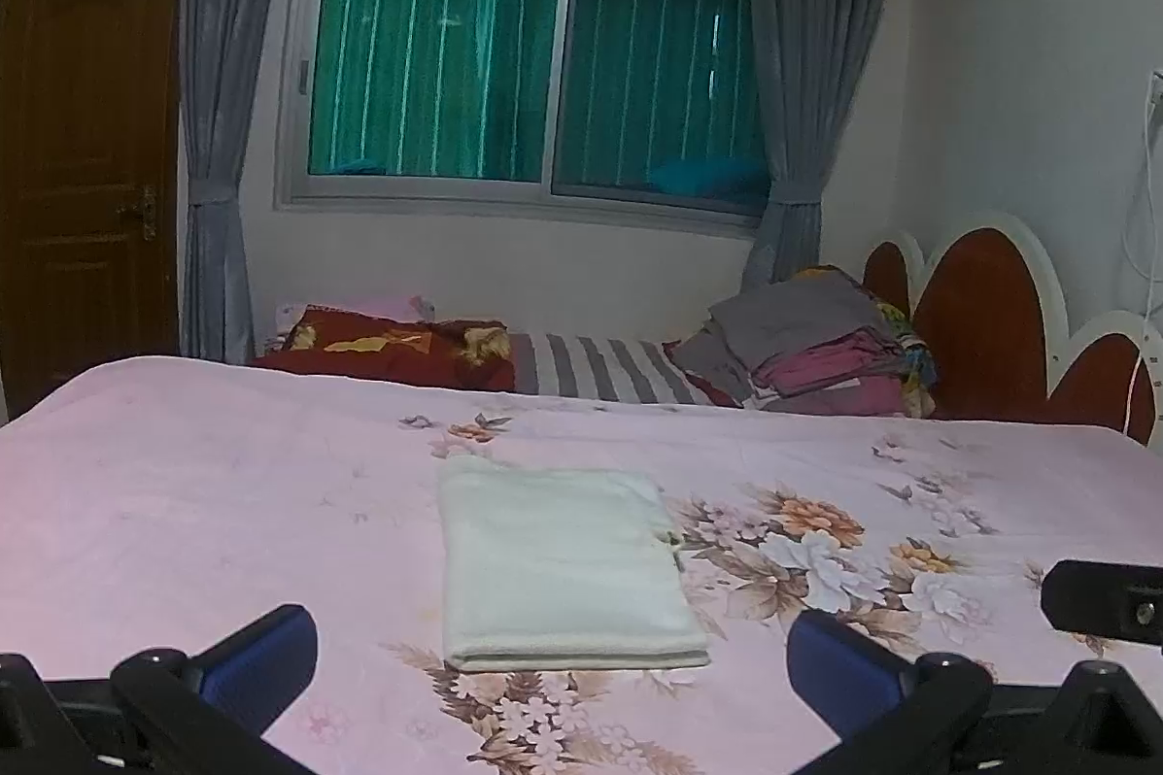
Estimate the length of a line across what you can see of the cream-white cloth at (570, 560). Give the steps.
Physical size ≈ 17.4 cm
Edge pixels: (446, 563), (675, 559)
Size in pixels = sqrt((675 - 446)^2 + (563 - 559)^2) = 229 px
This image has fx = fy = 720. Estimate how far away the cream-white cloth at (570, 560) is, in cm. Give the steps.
Depth = focal length * physical size / size in pixels = 720 * 17.4 / 229 = 54.7 cm
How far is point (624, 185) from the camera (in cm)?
230.9
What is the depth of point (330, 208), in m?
2.158
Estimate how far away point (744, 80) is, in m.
2.218
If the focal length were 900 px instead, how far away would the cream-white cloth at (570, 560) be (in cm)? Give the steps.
Depth = focal length * physical size / size in pixels = 900 * 17.4 / 229 = 68.4 cm
